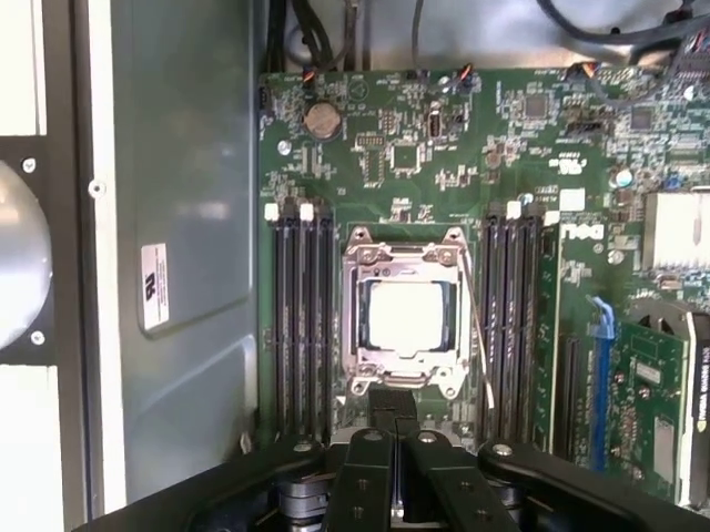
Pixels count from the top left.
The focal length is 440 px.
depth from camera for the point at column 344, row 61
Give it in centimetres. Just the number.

27.1

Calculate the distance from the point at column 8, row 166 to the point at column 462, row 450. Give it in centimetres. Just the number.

33.2

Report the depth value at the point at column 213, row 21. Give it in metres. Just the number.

0.196

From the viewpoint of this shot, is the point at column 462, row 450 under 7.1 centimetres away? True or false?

False.

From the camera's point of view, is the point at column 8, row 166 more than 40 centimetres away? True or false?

False.

